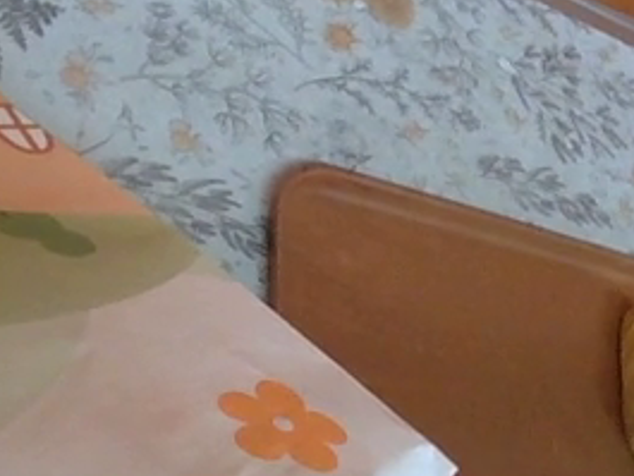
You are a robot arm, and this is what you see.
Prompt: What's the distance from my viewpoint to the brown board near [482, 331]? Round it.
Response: Approx. 50 cm

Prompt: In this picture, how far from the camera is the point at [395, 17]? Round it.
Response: Approx. 57 cm

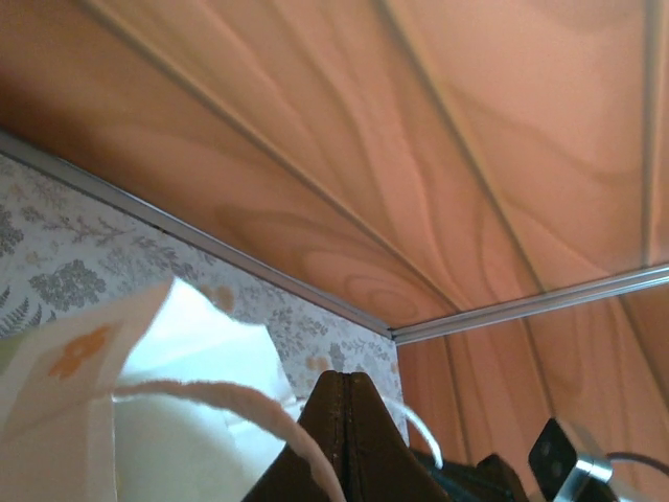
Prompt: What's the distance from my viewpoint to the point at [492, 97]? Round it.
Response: Approx. 46 cm

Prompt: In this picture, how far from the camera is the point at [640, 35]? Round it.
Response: Approx. 40 cm

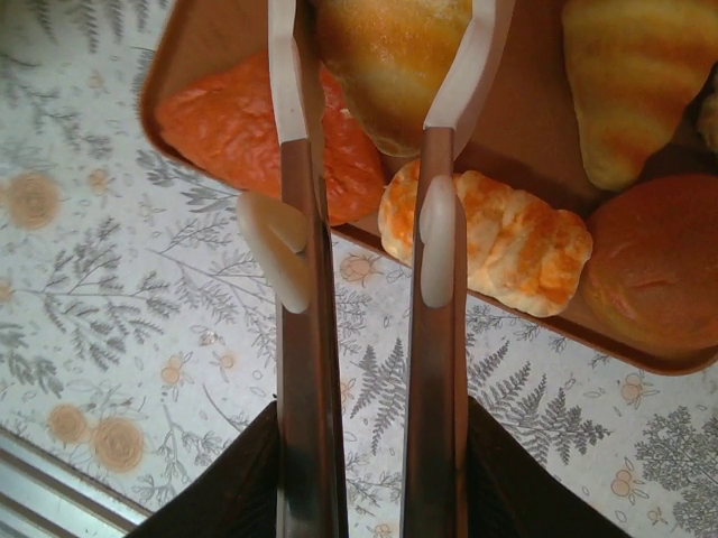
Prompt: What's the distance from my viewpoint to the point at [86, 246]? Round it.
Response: Approx. 30 cm

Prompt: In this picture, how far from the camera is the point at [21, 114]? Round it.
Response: Approx. 30 cm

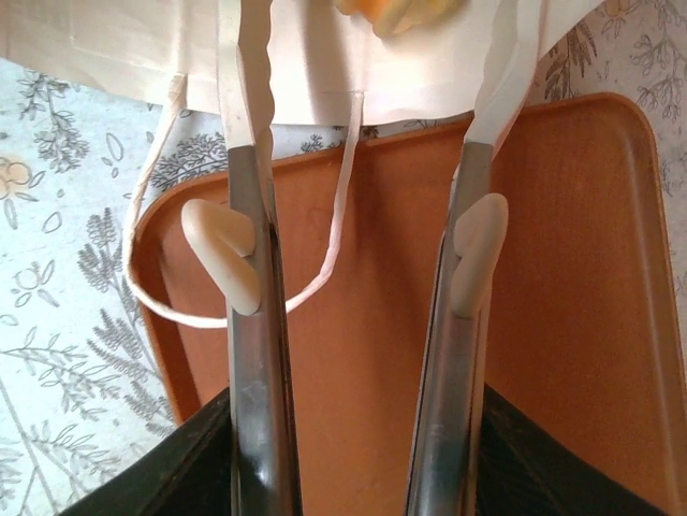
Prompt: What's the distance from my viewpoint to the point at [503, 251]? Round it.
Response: Approx. 22 cm

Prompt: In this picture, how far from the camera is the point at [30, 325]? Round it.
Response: Approx. 16 cm

